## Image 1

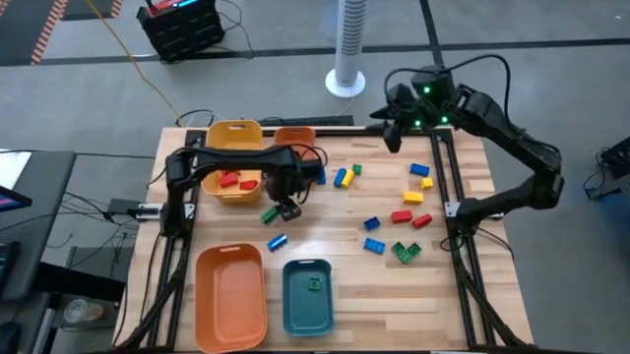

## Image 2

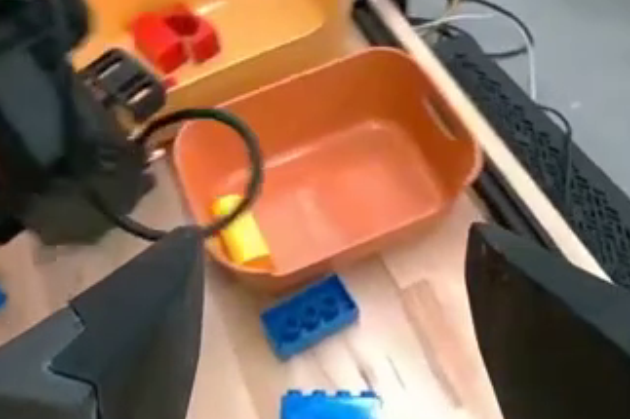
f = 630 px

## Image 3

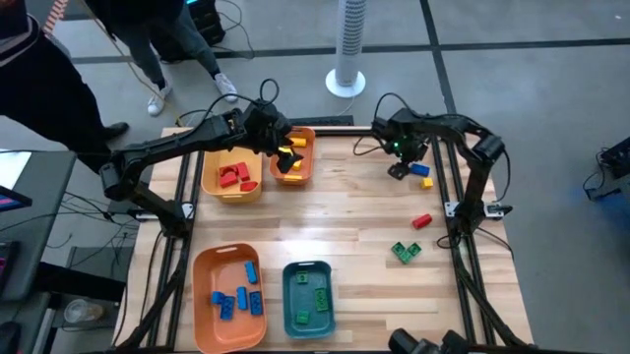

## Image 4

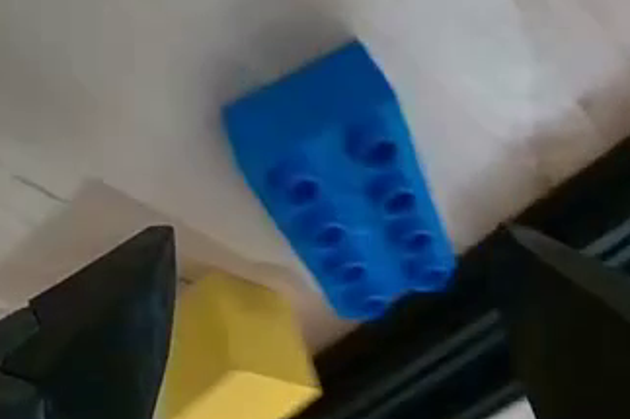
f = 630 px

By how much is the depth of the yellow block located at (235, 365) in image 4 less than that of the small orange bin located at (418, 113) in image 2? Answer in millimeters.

371 mm

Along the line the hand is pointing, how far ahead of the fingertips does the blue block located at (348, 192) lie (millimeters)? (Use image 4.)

18 mm

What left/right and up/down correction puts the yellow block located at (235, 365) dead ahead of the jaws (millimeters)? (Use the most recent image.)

Left: 18 mm and down: 42 mm

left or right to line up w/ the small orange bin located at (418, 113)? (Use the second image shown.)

Right

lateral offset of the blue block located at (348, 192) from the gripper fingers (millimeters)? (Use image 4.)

Right: 5 mm

